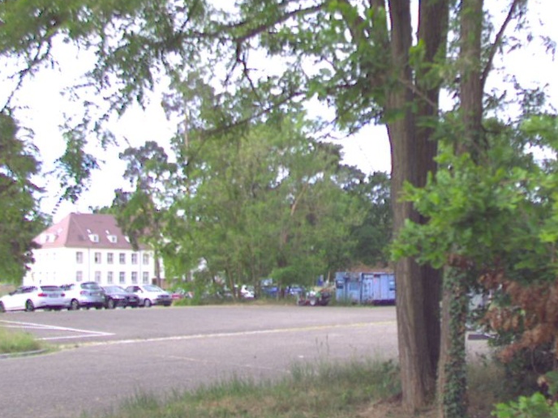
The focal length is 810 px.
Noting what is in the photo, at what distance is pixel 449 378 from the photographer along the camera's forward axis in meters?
6.57

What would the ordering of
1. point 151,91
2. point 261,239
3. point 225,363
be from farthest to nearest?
1. point 261,239
2. point 225,363
3. point 151,91

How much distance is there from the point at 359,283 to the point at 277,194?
7.57 m

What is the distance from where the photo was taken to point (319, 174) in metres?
42.9

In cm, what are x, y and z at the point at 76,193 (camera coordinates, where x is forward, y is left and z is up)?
(643, 157, 11)

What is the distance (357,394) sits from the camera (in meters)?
8.86

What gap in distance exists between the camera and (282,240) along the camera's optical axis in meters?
44.1

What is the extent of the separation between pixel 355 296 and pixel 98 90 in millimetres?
36475

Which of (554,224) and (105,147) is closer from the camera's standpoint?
(554,224)

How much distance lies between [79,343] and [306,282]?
22.9 meters

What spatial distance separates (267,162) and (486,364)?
3315 centimetres

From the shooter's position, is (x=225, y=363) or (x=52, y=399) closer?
(x=52, y=399)

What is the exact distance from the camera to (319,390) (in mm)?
9506

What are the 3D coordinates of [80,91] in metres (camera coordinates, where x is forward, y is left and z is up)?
(7.39, 1.75, 1.00)

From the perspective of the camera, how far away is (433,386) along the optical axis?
7.32 metres

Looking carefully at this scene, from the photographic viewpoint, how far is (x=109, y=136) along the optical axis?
21.4 ft

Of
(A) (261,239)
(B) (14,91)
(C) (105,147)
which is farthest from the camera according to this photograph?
(A) (261,239)

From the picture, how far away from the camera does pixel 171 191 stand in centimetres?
895

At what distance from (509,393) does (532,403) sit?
1.75ft

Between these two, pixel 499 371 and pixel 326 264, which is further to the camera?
pixel 326 264

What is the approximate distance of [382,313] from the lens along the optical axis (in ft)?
123

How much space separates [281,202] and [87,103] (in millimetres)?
35029

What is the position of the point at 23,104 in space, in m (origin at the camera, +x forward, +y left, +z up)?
(7.63, 2.34, 0.92)
